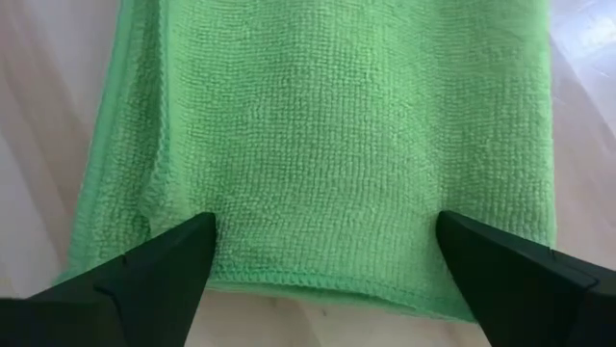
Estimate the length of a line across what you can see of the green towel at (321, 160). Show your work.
Actual span ≈ 15.2 cm
Edge pixels: (89, 160), (551, 160)
Span in pixels = 551 - 89 = 462 px
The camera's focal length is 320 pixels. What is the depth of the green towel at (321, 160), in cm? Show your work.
Distance from the camera = focal length · actual span / span in pixels = 320 · 15.2 / 462 = 10.5 cm
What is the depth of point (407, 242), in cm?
10.1
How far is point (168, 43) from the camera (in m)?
0.107
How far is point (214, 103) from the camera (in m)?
0.109
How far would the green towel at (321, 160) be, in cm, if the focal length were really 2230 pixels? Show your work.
Distance from the camera = focal length · actual span / span in pixels = 2230 · 15.2 / 462 = 73.4 cm
